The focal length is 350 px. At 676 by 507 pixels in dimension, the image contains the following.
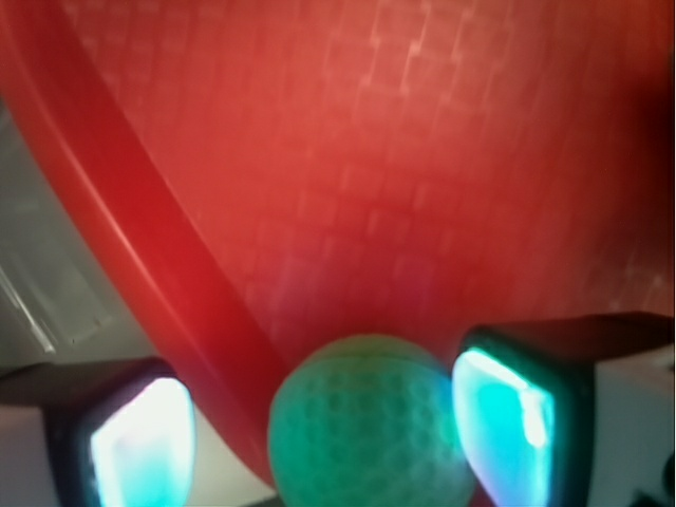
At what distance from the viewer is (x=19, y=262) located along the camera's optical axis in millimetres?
109

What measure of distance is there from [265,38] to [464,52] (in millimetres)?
42

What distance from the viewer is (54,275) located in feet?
0.352

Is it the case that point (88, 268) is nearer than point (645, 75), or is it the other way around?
point (645, 75)

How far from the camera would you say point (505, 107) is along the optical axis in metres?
0.069

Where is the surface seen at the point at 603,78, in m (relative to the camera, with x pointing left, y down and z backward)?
(-0.057, -0.036, -0.064)

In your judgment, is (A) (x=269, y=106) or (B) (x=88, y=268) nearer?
(A) (x=269, y=106)

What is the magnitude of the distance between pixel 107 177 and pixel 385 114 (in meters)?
0.063

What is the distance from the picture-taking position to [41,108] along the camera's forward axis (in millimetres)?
69

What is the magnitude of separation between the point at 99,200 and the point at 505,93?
0.088m

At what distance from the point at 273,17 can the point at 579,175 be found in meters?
0.073

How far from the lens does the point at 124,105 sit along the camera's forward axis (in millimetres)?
84

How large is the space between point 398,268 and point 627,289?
0.051 metres

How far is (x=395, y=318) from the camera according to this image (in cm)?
8.4

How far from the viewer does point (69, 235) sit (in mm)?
102

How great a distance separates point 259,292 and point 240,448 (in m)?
0.038

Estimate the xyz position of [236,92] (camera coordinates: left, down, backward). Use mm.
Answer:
(19, -38, -79)

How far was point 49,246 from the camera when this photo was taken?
0.105 meters

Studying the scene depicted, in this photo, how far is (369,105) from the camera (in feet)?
0.242

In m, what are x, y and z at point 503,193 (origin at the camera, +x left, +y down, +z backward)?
(-0.039, -0.014, -0.073)
